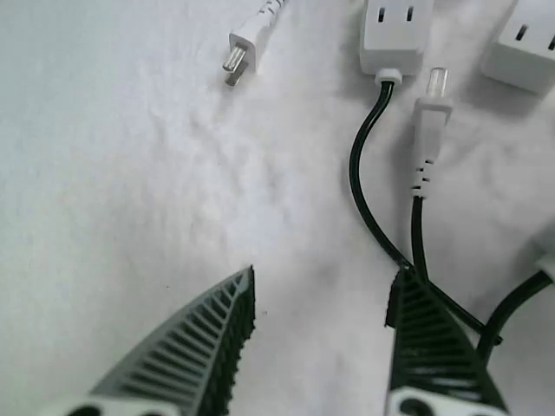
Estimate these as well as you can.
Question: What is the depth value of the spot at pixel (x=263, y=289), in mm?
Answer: 154mm.

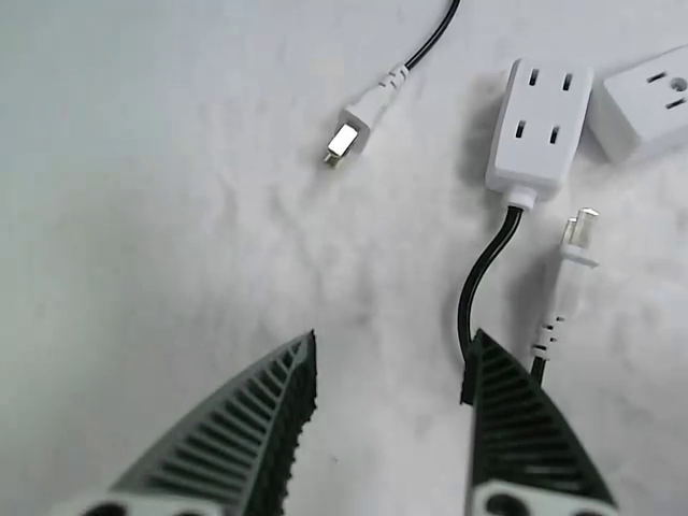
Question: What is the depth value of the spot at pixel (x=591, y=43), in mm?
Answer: 176mm.

